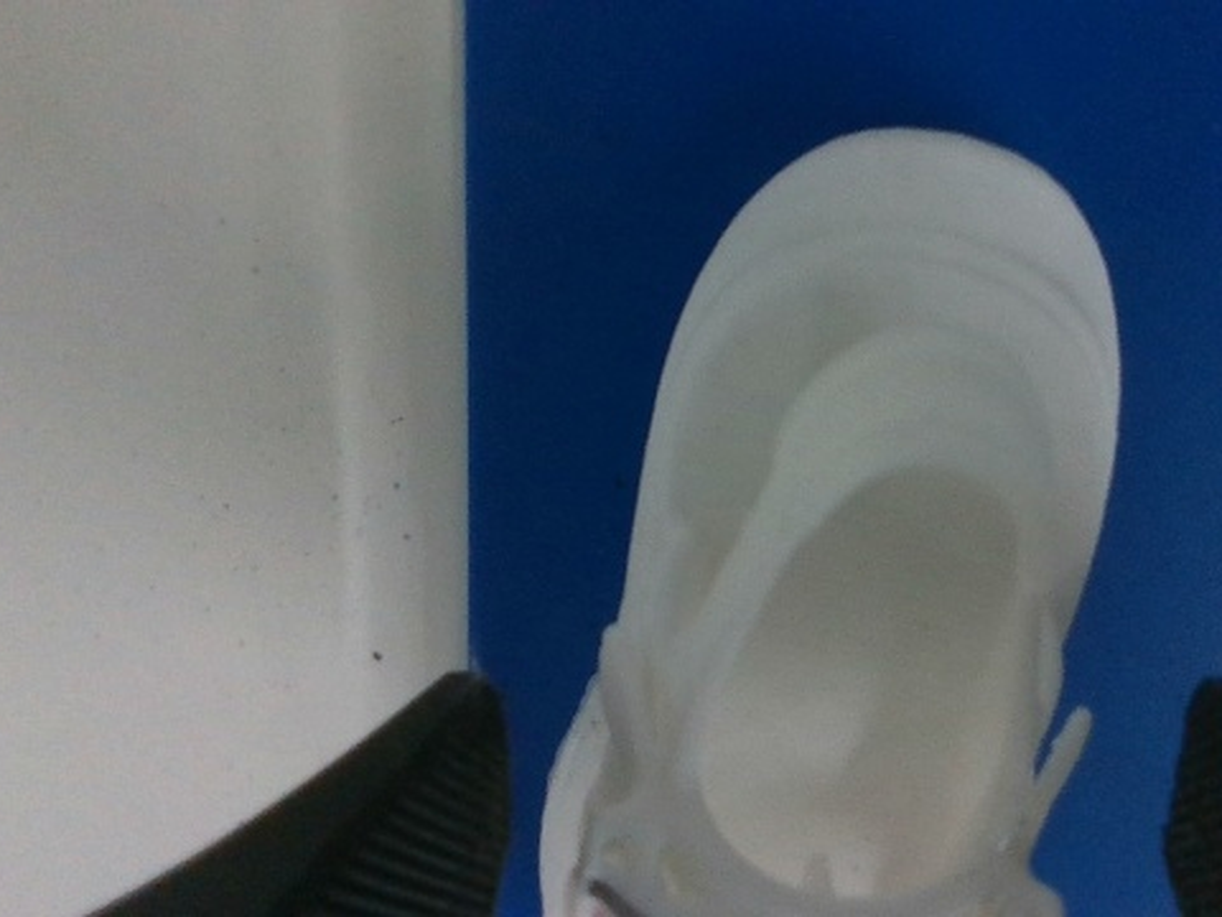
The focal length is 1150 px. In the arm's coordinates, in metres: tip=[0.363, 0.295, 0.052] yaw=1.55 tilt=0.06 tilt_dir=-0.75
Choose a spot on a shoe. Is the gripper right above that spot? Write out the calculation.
Shoe: pixel (851, 513)
Where the gripper would land: (827, 672)
Gap right in the image ≈ 0.003 m
Gap up in the image ≈ 0.020 m
Image right, in the arm's axes = (cos(yaw), sin(yaw)) = (cos(1.55), sin(1.55)) = (0.021, 1.000)
Image up, in the arm's axes = (-sin(yaw), cos(yaw)) = (-1.000, 0.021)
Move = gap right * image right + gap up * image up = 0.003 * (0.021, 1.000) + 0.020 * (-1.000, 0.021) = (-0.020, 0.003) m
Target = tip + move = (0.363, 0.295) + (-0.020, 0.003) = (0.343, 0.298) m
Length of the move = sqrt((-0.020)^2 + 0.003^2) = 0.02022 m
Lined up (within 0.02 m)? 0.02022 >= 0.02, so no
